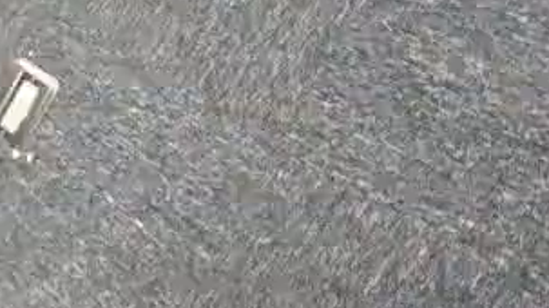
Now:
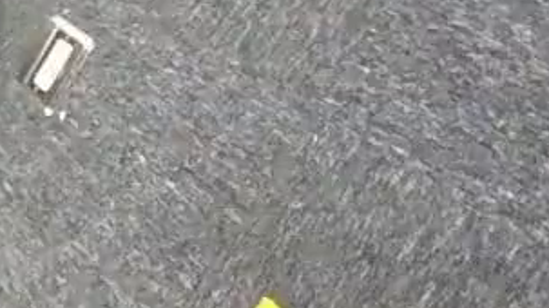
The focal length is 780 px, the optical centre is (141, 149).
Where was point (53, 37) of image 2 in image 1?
[19, 79]
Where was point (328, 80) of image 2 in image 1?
[291, 116]
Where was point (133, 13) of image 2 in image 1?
[97, 54]
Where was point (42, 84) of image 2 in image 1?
[9, 126]
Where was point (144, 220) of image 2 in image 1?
[113, 260]
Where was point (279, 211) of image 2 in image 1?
[247, 246]
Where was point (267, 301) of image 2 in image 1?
out of view
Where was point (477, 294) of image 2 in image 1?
out of view
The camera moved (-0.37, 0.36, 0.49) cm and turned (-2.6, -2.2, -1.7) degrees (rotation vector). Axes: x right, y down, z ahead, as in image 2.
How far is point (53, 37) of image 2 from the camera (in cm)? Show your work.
In image 1: (19, 79)
Lens distortion: small
Without the rotation = (19, 79) rotated by (2.6, 2.2, 1.7) degrees = (52, 40)
Disparity in y = 40 - 37 = 3 px, too small to triangulate
Depth ~ 93.8 cm
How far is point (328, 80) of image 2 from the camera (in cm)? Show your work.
In image 1: (291, 116)
Lens distortion: small
Without the rotation = (291, 116) rotated by (2.6, 2.2, 1.7) degrees = (324, 85)
Disparity in y = 85 - 80 = 5 px, too small to triangulate
Depth ~ 67.4 cm
